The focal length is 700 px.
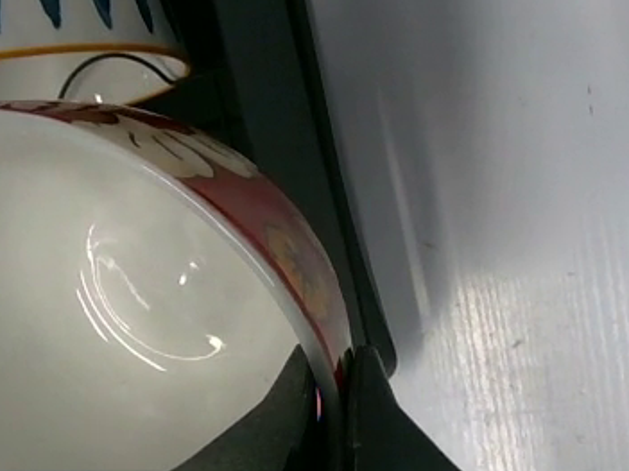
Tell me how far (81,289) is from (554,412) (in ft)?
0.705

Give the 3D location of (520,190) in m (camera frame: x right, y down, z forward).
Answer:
(0.088, -0.019, 0.293)

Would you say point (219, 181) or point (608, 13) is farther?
point (608, 13)

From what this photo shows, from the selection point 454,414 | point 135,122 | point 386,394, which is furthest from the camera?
point 454,414

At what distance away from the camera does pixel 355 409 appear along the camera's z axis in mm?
104

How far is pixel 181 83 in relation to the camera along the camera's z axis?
30.6cm

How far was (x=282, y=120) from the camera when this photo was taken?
242mm

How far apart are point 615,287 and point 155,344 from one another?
19.5 centimetres

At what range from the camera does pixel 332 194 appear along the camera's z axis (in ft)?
0.940

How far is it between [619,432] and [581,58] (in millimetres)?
159

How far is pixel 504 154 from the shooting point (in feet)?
0.965

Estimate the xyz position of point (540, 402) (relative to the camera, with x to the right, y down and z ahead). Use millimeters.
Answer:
(101, 74, 303)

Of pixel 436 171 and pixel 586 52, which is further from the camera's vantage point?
pixel 436 171

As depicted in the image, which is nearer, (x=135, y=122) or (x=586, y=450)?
(x=135, y=122)

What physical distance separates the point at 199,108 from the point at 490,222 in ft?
0.441

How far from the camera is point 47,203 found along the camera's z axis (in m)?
0.163

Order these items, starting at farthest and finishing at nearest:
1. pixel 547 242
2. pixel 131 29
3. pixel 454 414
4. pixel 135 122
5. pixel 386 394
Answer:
1. pixel 454 414
2. pixel 547 242
3. pixel 131 29
4. pixel 135 122
5. pixel 386 394

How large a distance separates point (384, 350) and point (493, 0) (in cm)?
15.5

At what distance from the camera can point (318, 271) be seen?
0.137 m

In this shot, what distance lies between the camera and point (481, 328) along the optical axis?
0.308 meters

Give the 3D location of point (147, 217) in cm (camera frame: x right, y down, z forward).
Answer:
(-3.8, -0.4, 16.7)

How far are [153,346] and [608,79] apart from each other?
20.5 centimetres

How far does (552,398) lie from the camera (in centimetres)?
30.0
